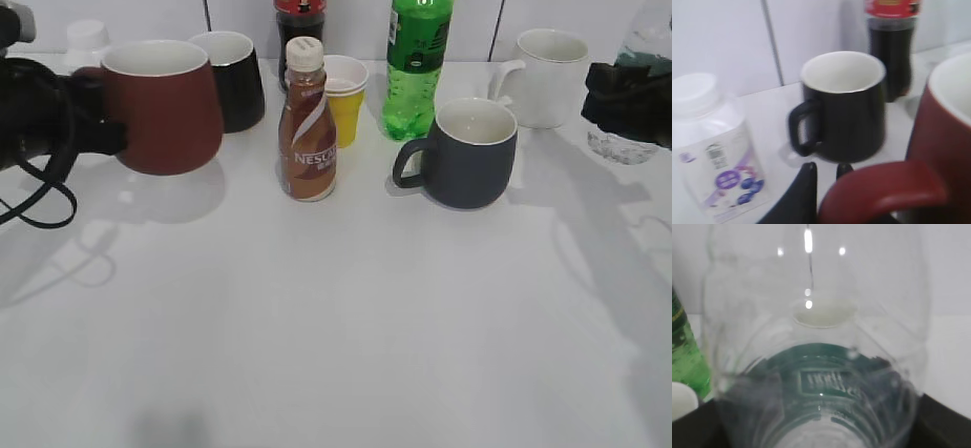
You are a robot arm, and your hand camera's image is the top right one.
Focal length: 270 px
The maximum extent of the white yoghurt bottle at (712, 147) is roughly 127 millimeters.
